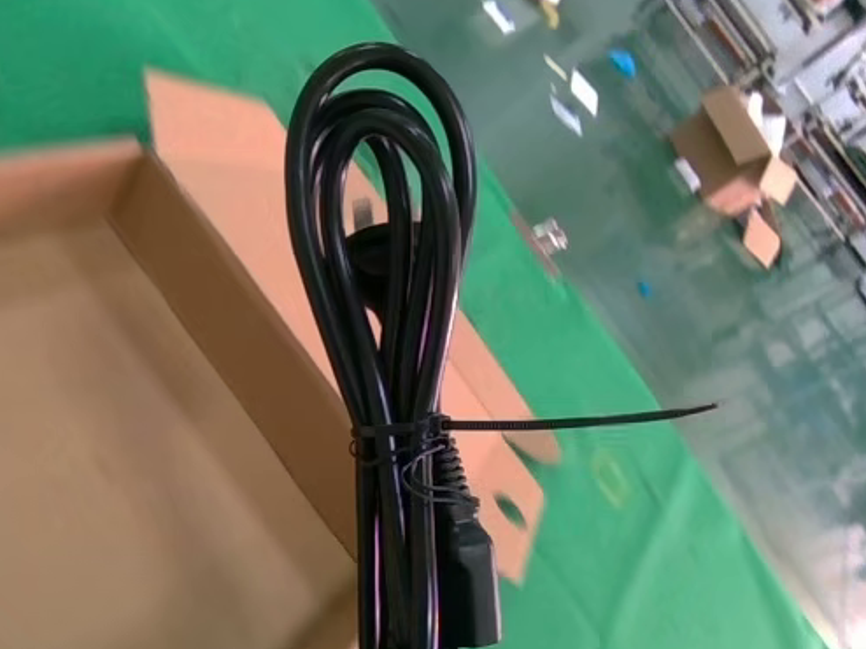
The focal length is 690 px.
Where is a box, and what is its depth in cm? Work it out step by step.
Position in the image: (731, 158)
Endpoints: (698, 112), (760, 201)
Size in pixels = sqrt((760 - 698)^2 + (201 - 112)^2) = 108 px
Physical size: about 60.3 cm
Distance = focal length * physical size / size in pixels = 690 * 60.3 / 108 = 385.2 cm
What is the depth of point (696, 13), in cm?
553.9
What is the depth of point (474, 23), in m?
3.07
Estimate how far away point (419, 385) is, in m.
0.15
